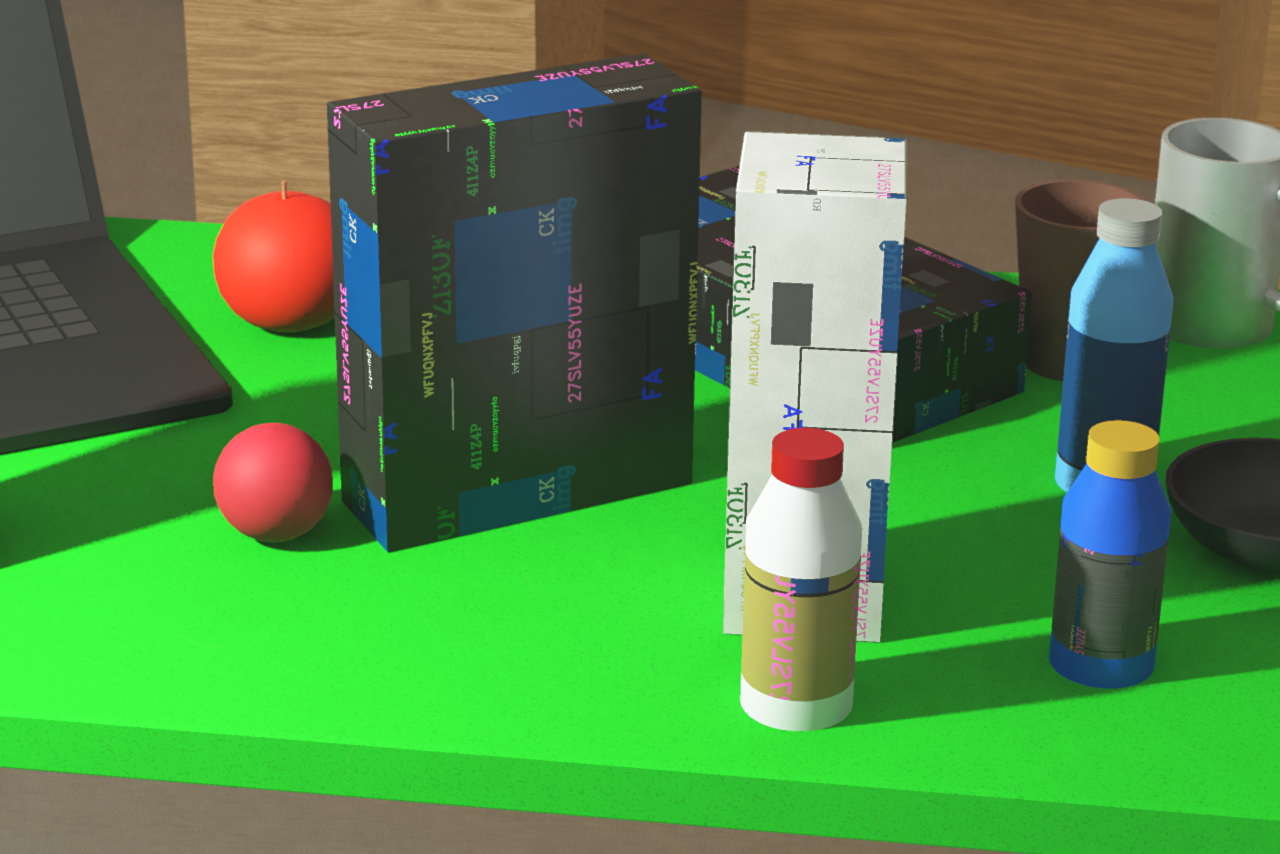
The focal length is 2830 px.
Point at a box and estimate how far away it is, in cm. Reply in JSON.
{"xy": [514, 295], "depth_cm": 132.2}
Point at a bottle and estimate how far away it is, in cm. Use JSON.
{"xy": [1115, 333], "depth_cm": 136.4}
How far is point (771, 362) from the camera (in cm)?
122.2
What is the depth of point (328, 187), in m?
3.422
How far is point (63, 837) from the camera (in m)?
2.593
